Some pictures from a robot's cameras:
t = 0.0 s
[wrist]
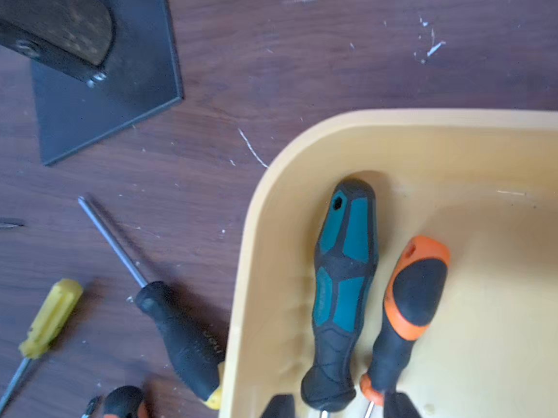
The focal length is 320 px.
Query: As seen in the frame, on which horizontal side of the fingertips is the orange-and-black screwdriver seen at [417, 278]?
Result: right
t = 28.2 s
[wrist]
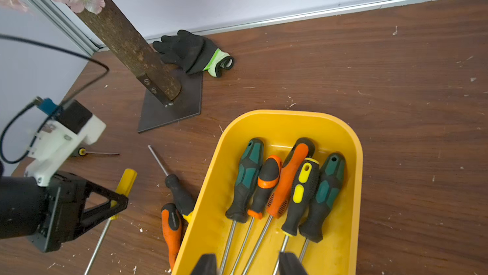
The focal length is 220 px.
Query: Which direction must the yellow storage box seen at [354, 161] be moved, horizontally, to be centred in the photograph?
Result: left
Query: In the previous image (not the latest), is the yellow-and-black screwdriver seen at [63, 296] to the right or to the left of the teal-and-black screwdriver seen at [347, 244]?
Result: left
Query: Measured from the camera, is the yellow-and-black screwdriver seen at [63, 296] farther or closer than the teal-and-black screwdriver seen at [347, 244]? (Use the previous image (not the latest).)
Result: farther
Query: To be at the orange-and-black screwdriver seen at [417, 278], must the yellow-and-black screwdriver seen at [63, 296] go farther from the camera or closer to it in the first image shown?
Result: closer
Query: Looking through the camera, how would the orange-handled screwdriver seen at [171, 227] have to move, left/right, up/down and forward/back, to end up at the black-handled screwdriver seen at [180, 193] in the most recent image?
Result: right 0.006 m; up 0.037 m; forward 0.026 m
